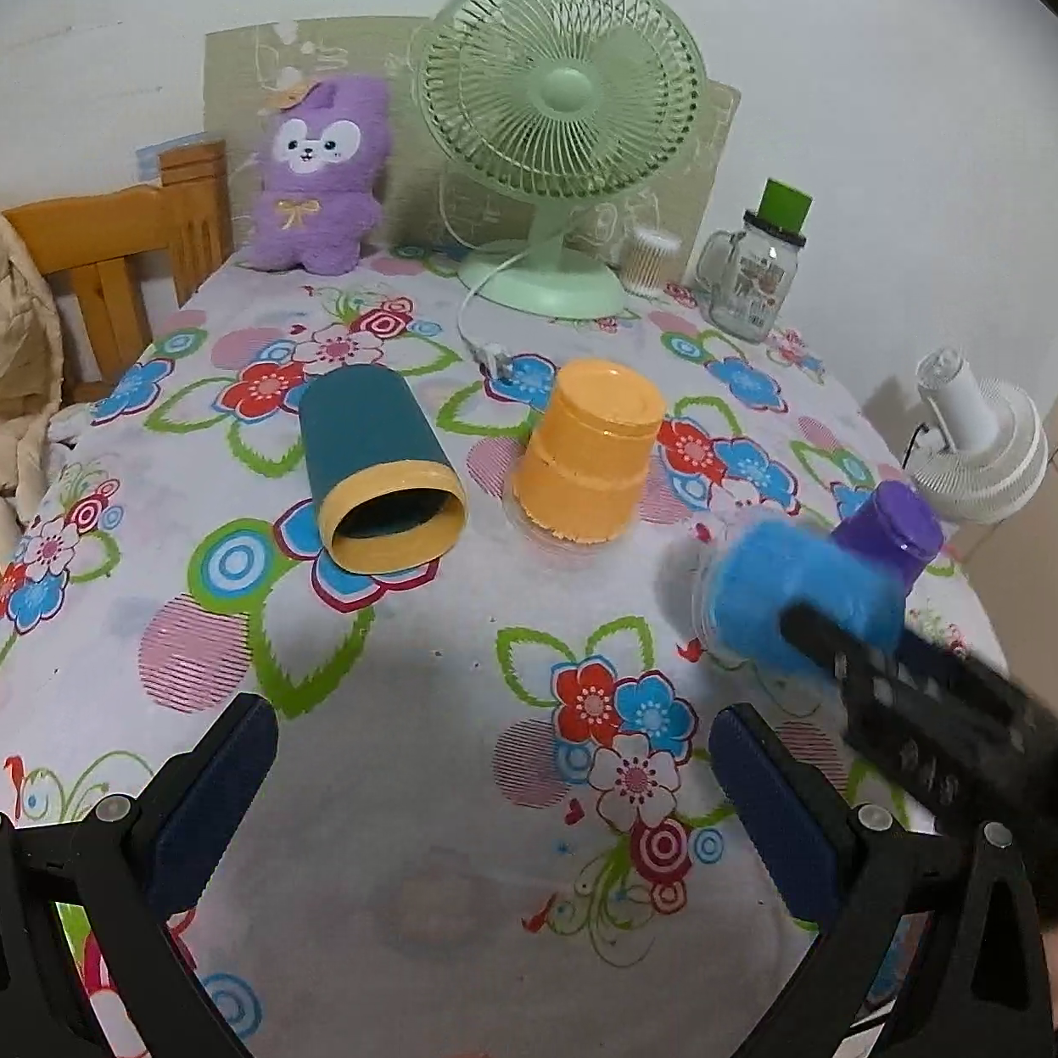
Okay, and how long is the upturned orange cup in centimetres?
9.3 cm
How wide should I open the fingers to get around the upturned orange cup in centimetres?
5.9 cm
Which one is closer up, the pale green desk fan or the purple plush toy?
The pale green desk fan
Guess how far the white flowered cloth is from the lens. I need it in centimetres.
20.4 cm
